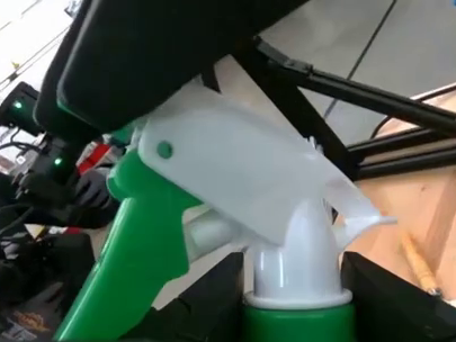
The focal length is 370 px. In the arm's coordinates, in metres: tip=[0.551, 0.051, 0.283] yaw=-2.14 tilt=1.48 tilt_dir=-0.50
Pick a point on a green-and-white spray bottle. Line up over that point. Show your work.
Green-and-white spray bottle: at (212, 156)
Where the gripper would land: (290, 267)
Offset right in the image ≈ 0.007 m (measured in the arm's xy plane; from this camera angle, the point appears left of the landing spot)
Offset up in the image ≈ -0.004 m
Image right, in the arm's axes = (cos(yaw), sin(yaw)) = (cos(-2.14), sin(-2.14)) = (-0.539, -0.842)
Image up, in the arm's axes = (-sin(yaw), cos(yaw)) = (0.842, -0.539)
Move = offset right × image right + offset up × image up = 0.007 × (-0.539, -0.842) + (-0.004) × (0.842, -0.539) = (-0.007, -0.004) m
Target = tip + move = (0.551, 0.051) + (-0.007, -0.004) = (0.544, 0.047) m
Length of the move = √((-0.007)² + (-0.004)²) = 0.008 m
Lined up before moving (within 0.02 m)? 0.008 < 0.02, so yes
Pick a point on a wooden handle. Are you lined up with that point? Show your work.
Wooden handle: at (417, 262)
Where the gripper would land: (290, 267)
Offset right in the image ≈ 0.021 m
Offset up in the image ≈ 0.236 m
Image right, in the arm's axes = (cos(yaw), sin(yaw)) = (cos(-2.14), sin(-2.14)) = (-0.539, -0.842)
Image up, in the arm's axes = (-sin(yaw), cos(yaw)) = (0.842, -0.539)
Move = offset right × image right + offset up × image up = 0.021 × (-0.539, -0.842) + 0.236 × (0.842, -0.539) = (0.187, -0.145) m
Target = tip + move = (0.551, 0.051) + (0.187, -0.145) = (0.738, -0.094) m
Length of the move = √(0.187² + (-0.145)²) = 0.237 m
Lined up (within 0.02 m)? 0.237 ≥ 0.02, so no
